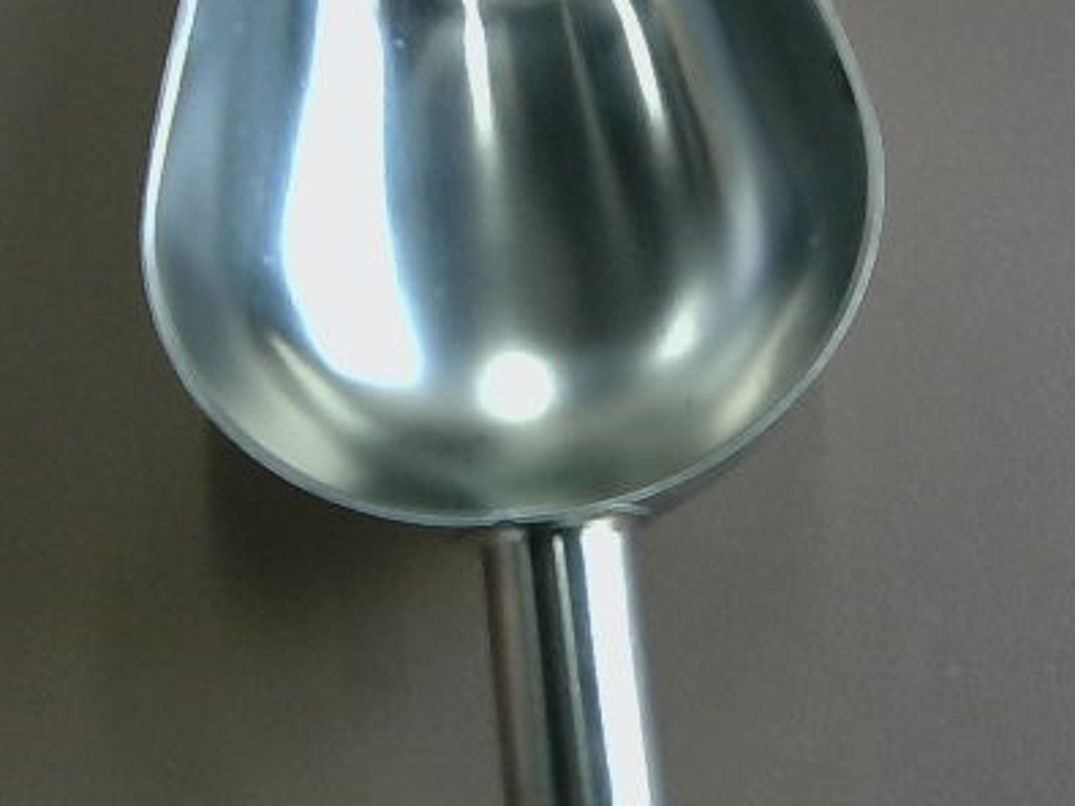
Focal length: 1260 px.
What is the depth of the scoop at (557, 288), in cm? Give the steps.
True size ~ 9.8 cm
Edges: (144, 199), (830, 347)
Size in pixels = sqrt((830 - 144)**2 + (347 - 199)**2) = 702 px
Distance from the camera = focal length * true size / size in pixels = 1260 * 9.8 / 702 = 17.6 cm
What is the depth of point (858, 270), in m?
0.180
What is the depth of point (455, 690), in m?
0.189
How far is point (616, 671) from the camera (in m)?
0.181
